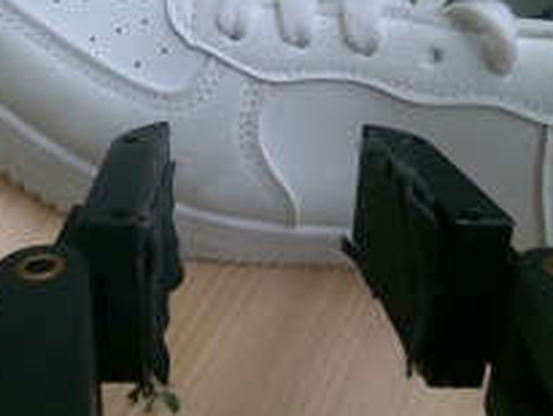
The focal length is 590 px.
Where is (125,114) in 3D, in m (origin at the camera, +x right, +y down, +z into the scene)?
(-0.038, -0.023, 0.144)

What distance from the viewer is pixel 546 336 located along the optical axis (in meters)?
0.07

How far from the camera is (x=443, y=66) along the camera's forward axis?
14.6 centimetres

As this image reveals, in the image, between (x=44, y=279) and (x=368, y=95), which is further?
(x=368, y=95)

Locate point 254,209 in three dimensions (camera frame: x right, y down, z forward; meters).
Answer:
(-0.006, 0.000, 0.164)

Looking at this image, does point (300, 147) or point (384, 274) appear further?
point (300, 147)

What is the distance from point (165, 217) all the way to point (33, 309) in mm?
34

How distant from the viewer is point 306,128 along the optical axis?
0.15 m

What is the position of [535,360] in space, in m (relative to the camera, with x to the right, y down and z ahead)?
(0.028, 0.017, 0.070)

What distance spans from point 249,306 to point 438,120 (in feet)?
0.27

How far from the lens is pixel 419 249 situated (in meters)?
0.09

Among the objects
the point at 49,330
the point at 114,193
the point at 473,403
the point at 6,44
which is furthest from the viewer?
the point at 473,403

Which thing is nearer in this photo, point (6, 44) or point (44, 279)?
point (44, 279)

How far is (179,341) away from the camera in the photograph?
178 millimetres

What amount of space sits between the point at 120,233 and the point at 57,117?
8.2 centimetres

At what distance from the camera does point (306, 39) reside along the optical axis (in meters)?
0.14

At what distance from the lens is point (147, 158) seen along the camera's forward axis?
0.300ft

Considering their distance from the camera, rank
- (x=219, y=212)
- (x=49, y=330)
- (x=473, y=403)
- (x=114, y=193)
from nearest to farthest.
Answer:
(x=49, y=330)
(x=114, y=193)
(x=219, y=212)
(x=473, y=403)

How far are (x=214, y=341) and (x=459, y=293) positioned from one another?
4.51 inches

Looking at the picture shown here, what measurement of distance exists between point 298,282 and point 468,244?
127 millimetres

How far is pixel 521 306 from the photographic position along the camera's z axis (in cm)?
7.4

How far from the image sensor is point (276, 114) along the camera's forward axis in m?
0.15

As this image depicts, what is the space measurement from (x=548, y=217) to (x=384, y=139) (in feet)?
0.27
